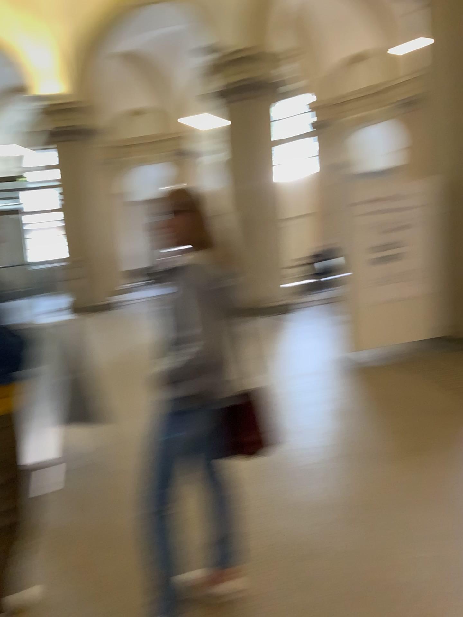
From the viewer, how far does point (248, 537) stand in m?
2.52

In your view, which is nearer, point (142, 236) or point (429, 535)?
point (142, 236)

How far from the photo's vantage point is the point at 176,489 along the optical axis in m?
3.03

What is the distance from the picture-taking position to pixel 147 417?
1.84 metres

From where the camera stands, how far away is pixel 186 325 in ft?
5.59

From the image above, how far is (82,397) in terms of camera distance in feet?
13.8

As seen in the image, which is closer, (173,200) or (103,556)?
(173,200)

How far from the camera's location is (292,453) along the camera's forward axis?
348 centimetres

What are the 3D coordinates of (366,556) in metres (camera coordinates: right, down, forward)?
(0.60, 1.12, 2.30)

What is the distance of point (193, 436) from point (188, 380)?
278mm

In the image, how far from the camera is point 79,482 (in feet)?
10.7

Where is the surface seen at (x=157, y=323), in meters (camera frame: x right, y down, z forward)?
(-0.25, 0.05, 1.73)

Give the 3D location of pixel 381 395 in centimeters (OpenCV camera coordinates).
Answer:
(129, 77, 448)

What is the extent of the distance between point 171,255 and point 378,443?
2.35 meters

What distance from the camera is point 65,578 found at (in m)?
2.31

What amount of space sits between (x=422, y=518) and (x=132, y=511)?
149 cm

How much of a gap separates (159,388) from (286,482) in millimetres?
1603

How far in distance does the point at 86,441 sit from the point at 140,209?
2576mm

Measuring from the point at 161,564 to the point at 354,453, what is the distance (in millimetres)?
1851

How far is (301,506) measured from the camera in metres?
2.77
